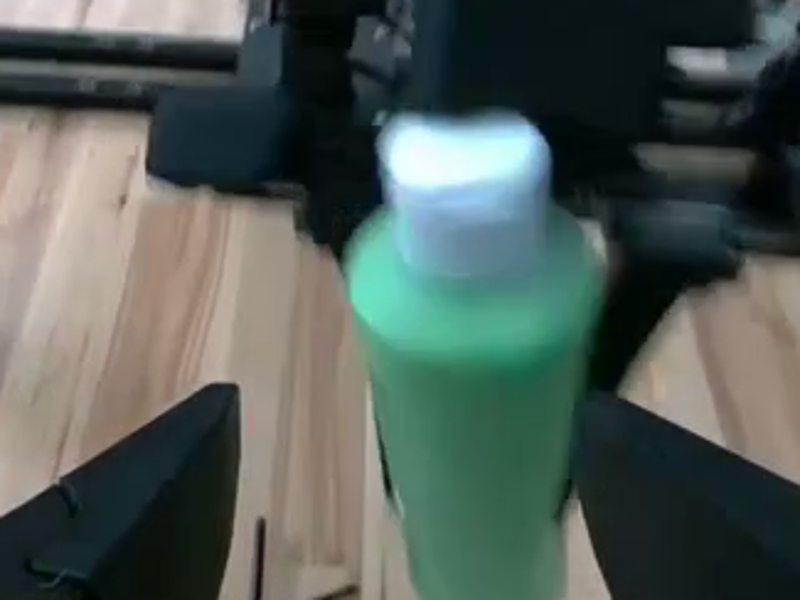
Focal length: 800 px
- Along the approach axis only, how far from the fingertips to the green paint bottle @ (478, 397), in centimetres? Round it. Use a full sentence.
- Ignoring sideways offset, the green paint bottle @ (478, 397) is ahead of the fingertips along the approach axis by 3 cm.
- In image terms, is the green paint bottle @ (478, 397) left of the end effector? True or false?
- false
